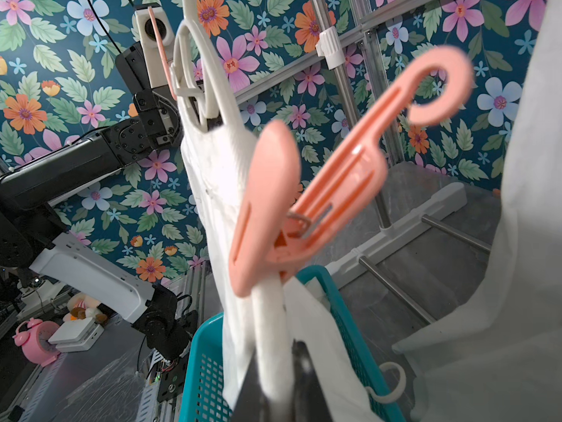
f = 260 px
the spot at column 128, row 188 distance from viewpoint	76.0 centimetres
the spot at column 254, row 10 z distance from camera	66.5 centimetres
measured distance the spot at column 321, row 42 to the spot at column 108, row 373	83.5 centimetres
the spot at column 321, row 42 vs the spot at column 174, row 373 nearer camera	the spot at column 321, row 42
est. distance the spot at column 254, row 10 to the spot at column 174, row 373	82.7 centimetres
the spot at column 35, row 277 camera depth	45.6 centimetres
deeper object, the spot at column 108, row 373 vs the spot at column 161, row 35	the spot at column 108, row 373
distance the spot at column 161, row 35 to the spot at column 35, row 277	46.2 centimetres
